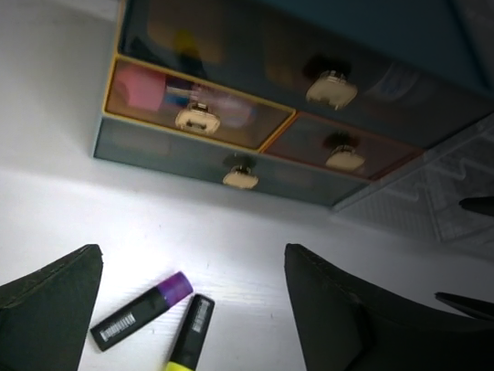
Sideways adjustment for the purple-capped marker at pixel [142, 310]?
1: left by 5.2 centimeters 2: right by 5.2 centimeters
1
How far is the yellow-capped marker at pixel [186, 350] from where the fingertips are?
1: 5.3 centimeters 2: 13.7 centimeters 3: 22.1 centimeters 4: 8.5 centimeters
3
